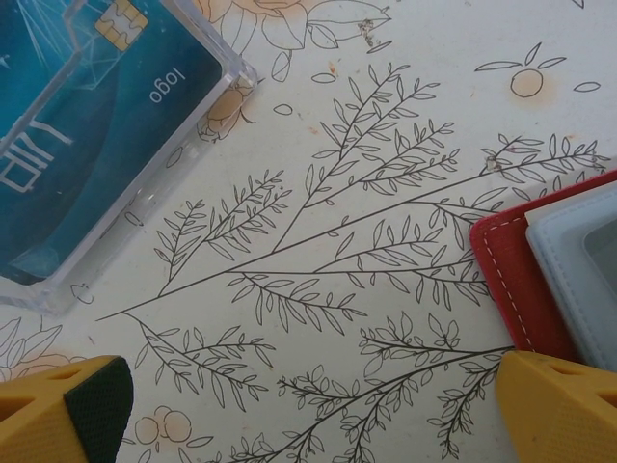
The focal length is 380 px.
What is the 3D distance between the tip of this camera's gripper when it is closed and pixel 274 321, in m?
0.02

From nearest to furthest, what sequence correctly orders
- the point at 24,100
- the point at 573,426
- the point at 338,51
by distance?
the point at 573,426, the point at 24,100, the point at 338,51

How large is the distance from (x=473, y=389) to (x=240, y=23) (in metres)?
0.13

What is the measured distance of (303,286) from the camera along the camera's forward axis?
111 millimetres

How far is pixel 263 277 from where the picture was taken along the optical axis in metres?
0.11

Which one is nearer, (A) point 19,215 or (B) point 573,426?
(B) point 573,426

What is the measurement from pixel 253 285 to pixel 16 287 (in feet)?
0.24

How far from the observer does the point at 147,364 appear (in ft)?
0.39

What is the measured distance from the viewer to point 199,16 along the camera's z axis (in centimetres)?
10.7

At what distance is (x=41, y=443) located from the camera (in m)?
0.07

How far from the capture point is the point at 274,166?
117 millimetres

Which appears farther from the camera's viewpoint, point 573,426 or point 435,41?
point 435,41

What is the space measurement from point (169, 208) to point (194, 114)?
0.03m

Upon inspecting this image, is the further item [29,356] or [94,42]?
[29,356]

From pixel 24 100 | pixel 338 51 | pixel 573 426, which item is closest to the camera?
pixel 573 426

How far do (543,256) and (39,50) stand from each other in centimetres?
13.4

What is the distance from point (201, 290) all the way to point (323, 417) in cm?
5.2

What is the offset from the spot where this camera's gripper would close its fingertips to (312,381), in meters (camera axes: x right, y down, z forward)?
(0.000, 0.007, 0.013)

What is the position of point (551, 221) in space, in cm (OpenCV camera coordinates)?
(5.9, -0.2, 9.0)

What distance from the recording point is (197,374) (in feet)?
0.38

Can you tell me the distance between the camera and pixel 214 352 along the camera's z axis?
11.4cm

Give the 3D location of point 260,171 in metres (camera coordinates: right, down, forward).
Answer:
(-0.014, -0.019, 0.118)

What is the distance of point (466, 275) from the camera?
101 mm

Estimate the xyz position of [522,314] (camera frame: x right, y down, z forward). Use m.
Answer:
(0.055, 0.021, 0.096)

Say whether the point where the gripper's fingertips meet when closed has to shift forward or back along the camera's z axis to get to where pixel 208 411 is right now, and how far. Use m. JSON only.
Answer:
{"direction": "forward", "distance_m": 0.019}

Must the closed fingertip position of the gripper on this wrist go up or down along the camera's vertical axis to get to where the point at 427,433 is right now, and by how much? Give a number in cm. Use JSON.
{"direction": "down", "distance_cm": 1.8}

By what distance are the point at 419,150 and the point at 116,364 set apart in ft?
0.32
